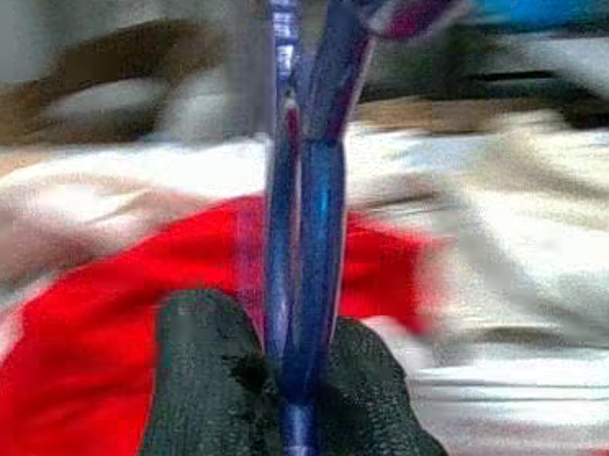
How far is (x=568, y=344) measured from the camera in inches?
11.96

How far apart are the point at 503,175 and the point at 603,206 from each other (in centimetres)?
8.3

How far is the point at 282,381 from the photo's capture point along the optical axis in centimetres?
7.5

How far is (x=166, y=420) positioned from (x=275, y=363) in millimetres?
17

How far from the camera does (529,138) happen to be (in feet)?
1.774

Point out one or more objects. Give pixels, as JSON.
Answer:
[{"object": "purple hanger", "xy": [308, 192]}]

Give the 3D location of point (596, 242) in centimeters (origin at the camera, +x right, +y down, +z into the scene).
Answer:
(14.9, 0.9, 36.4)

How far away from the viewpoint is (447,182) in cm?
41.9

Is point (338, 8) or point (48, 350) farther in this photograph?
point (48, 350)

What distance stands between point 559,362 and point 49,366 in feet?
0.663

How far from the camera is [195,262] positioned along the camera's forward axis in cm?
32.2

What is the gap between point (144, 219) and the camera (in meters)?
0.400

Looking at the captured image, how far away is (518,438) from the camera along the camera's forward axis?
24.9 centimetres

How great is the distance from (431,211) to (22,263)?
240 millimetres

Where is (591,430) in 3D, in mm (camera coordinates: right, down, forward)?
(99, 71, 241)

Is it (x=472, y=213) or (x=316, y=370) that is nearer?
(x=316, y=370)

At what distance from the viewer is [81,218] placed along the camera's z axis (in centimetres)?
37.7
